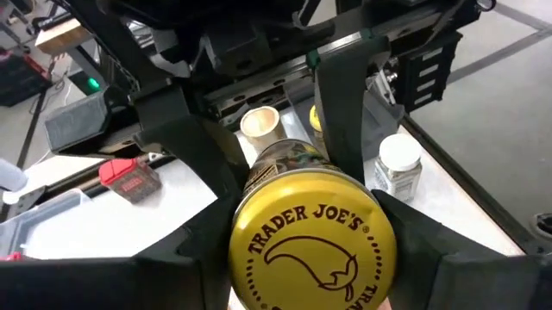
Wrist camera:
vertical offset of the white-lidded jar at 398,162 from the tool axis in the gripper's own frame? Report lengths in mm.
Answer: It's 56 millimeters down in the gripper's frame.
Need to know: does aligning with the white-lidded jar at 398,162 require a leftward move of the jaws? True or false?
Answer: false
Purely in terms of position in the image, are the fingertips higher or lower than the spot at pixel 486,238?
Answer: The fingertips are higher in the image.
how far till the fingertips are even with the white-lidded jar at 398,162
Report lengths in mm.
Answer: About 194 millimeters, forward only.
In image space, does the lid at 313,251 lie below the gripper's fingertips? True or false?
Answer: True.
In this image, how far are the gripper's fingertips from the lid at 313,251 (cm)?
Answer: About 3.6 centimeters straight-line.
